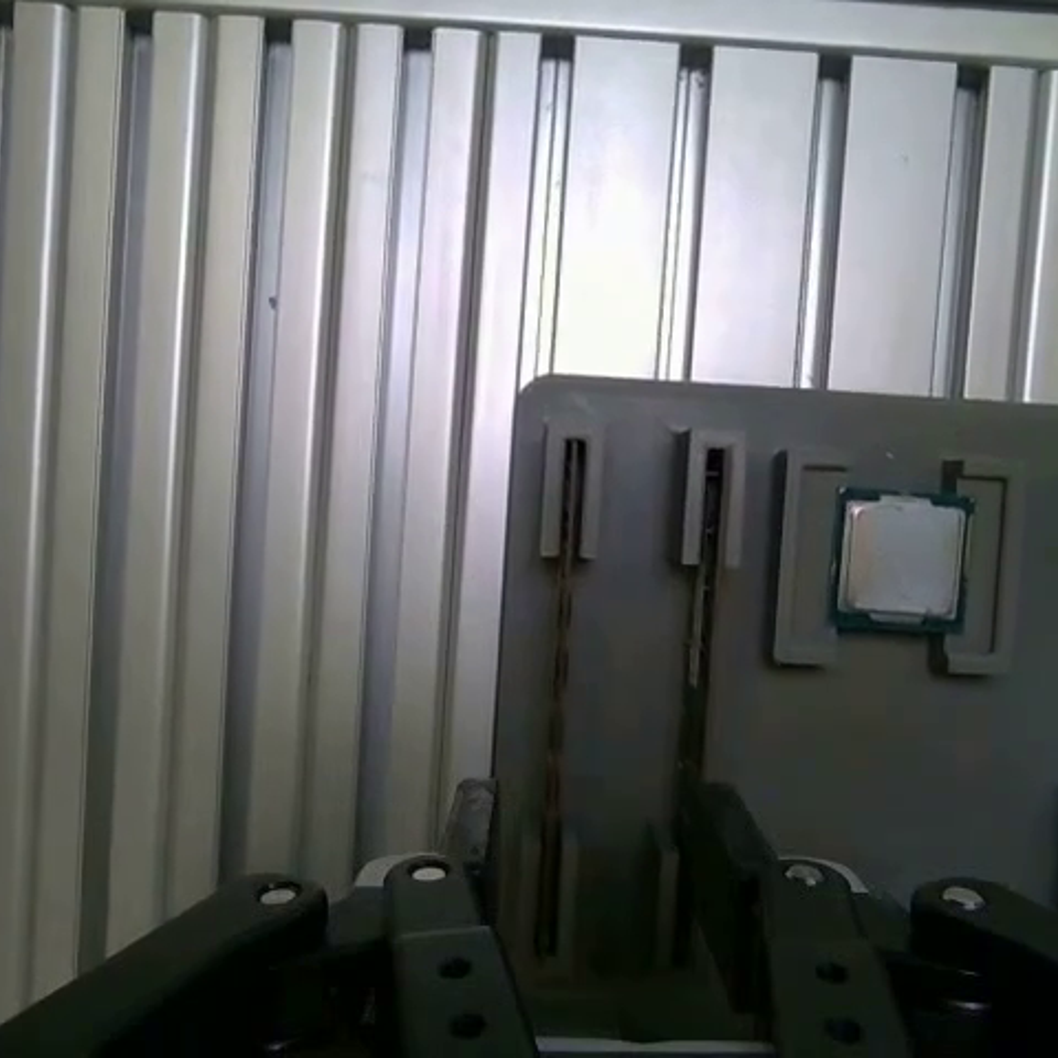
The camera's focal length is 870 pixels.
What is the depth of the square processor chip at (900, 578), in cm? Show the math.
True size: about 3.7 cm
Edges: (897, 632), (905, 493)
Apparent size = sqrt((905 - 897)^2 + (632 - 493)^2) = 139 px
Distance from the camera = focal length * true size / apparent size = 870 * 3.7 / 139 = 23.2 cm
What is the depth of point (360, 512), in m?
0.249
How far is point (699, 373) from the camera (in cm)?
24.5
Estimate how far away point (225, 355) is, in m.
0.248
